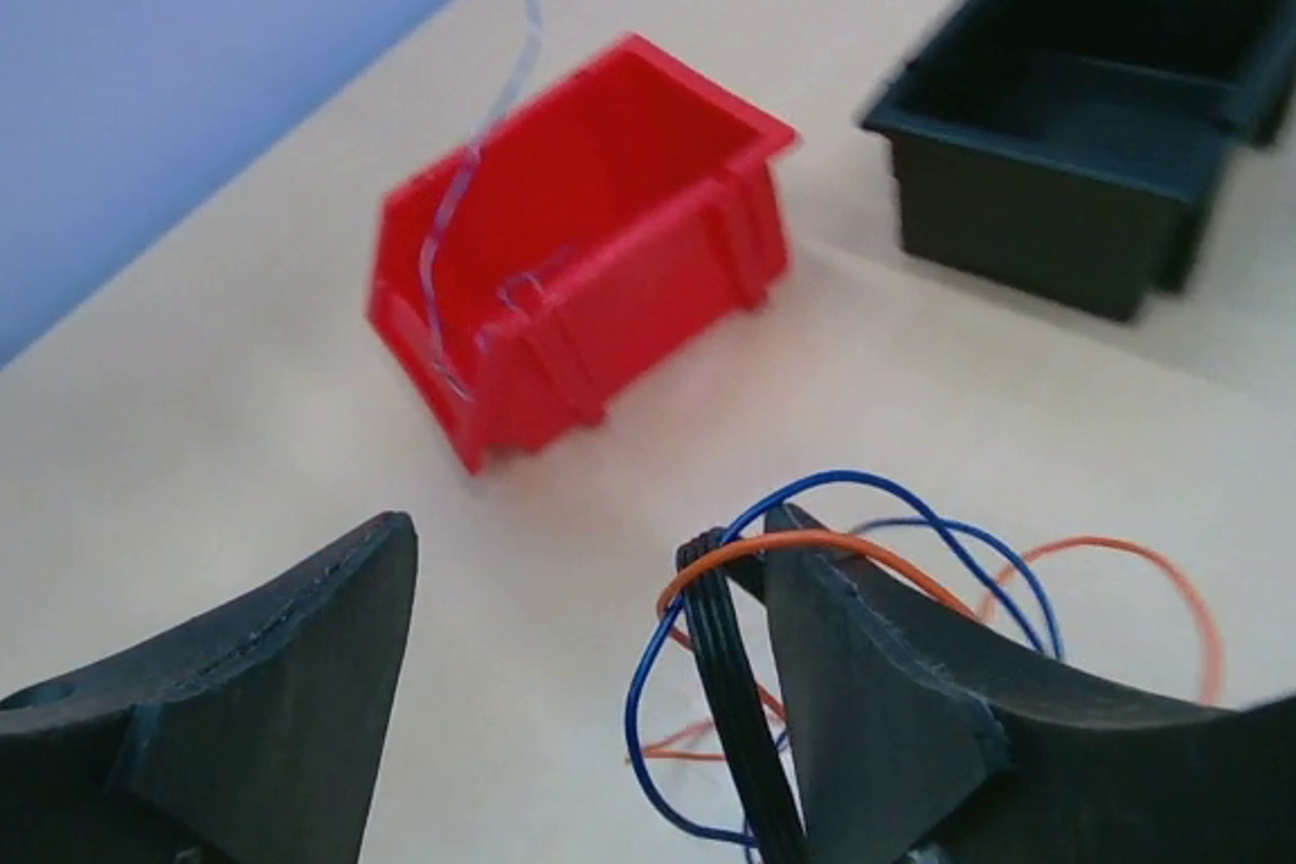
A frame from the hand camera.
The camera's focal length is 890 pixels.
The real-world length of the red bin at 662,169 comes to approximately nineteen centimetres.
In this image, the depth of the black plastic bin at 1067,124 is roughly forty centimetres.
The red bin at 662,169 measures thirteen centimetres across.
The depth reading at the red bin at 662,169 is forty-six centimetres.
